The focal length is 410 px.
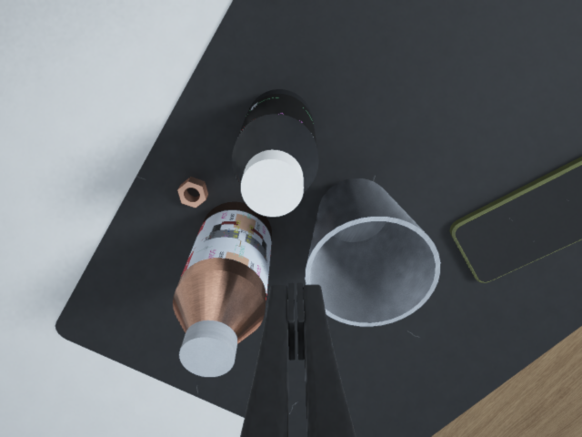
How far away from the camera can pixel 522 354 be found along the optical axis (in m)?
0.406

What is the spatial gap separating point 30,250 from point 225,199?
178 mm

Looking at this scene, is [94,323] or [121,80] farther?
[94,323]

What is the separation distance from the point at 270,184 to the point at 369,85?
0.437 feet

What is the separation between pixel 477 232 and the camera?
0.331 metres

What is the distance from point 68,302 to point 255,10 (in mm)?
300

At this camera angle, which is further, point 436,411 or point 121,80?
point 436,411

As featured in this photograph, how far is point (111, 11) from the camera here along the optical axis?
10.51 inches

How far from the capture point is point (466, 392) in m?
0.432

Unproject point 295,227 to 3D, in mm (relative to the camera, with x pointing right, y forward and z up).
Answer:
(3, 340, -7)

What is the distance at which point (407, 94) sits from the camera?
0.947 feet

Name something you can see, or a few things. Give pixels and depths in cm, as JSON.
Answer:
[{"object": "cup", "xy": [369, 256], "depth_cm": 32.4}, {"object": "phone", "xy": [523, 224], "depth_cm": 32.7}, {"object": "bottle", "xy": [275, 153], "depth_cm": 19.8}, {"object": "nut", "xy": [190, 198], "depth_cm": 32.2}]

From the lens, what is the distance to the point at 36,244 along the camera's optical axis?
351 millimetres

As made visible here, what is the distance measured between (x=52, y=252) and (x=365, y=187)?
27.0 centimetres

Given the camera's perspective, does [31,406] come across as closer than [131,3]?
No

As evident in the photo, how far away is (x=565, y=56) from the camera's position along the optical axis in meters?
0.276

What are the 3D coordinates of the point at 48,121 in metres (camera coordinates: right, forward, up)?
(-0.176, 0.301, 0.070)

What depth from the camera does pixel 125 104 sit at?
0.295 meters
